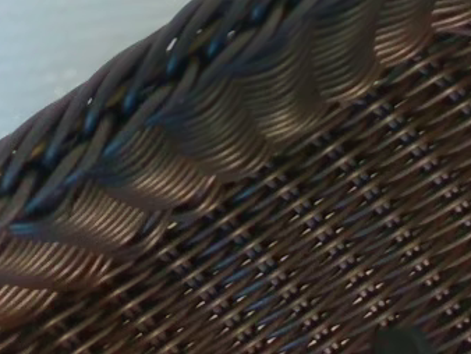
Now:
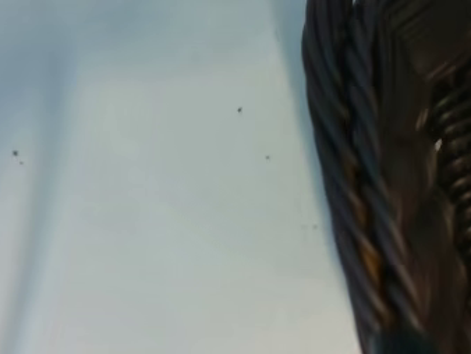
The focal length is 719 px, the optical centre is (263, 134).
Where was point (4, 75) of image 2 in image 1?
out of view
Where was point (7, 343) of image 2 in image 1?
out of view
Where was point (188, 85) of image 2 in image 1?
out of view
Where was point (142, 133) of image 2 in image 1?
out of view
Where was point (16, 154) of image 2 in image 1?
out of view
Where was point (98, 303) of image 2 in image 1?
out of view
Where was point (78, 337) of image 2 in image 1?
out of view
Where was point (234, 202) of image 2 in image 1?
out of view
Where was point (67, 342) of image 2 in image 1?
out of view
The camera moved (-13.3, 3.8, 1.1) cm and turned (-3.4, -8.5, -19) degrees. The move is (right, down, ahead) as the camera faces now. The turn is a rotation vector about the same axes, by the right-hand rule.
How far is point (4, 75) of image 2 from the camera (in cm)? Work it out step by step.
In image 1: out of view, so can't triangulate
Estimated depth: about 27.1 cm
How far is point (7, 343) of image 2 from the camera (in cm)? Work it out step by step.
In image 1: out of view, so can't triangulate
Estimated depth: about 28.4 cm
